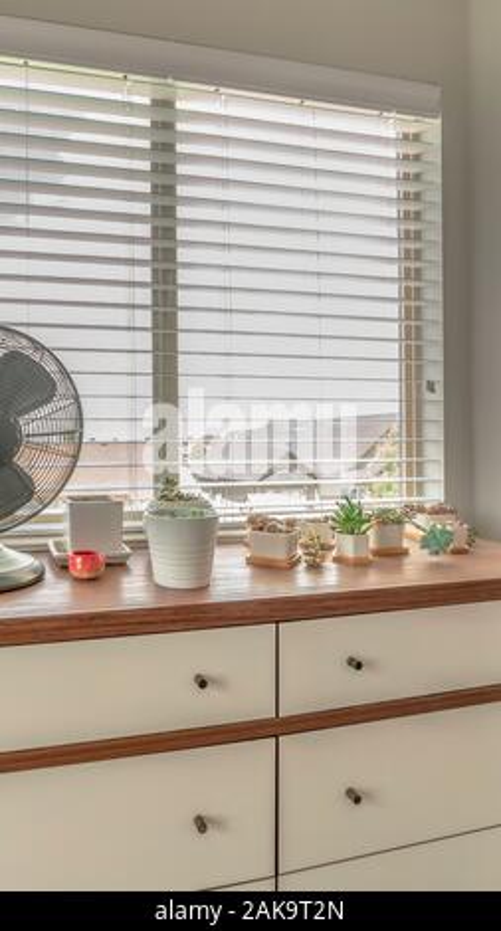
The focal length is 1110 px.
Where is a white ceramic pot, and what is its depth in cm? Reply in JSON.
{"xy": [181, 549], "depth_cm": 198.5}
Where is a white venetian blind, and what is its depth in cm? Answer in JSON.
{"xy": [307, 302], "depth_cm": 253.4}
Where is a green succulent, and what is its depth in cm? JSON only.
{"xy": [177, 500], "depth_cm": 224.4}
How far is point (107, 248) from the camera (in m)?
2.391
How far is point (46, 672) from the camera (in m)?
1.833
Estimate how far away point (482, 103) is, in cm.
259.1
